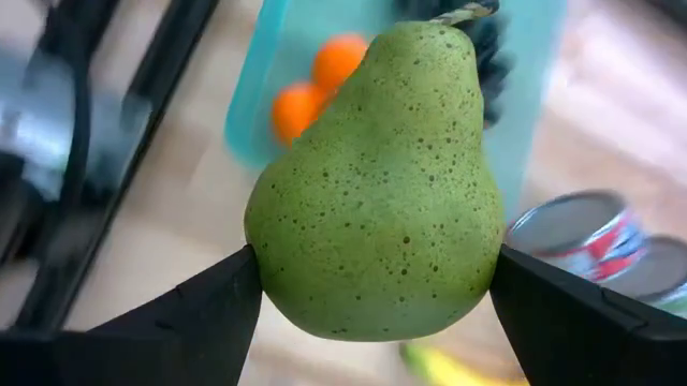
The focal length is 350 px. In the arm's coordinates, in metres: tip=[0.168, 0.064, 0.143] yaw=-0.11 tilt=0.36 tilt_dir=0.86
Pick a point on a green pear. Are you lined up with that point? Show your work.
Green pear: pixel (378, 187)
Going straight down, the gripper lands at: (378, 256)
Error right in the picture ≈ -0.007 m
Error up in the picture ≈ 0.023 m
Picture right, in the arm's axes = (cos(yaw), sin(yaw)) = (cos(-0.11), sin(-0.11)) = (0.994, -0.110)
Picture up, in the arm's axes = (-sin(yaw), cos(yaw)) = (0.110, 0.994)
Move = error right × picture right + error up × picture up = -0.007 × (0.994, -0.110) + 0.023 × (0.110, 0.994) = (-0.004, 0.024) m
Target = tip + move = (0.168, 0.064) + (-0.004, 0.024) = (0.164, 0.088) m
Distance to move = √((-0.004)² + 0.024²) = 0.024 m
Lined up (within 0.02 m)? 0.024 ≥ 0.02, so no
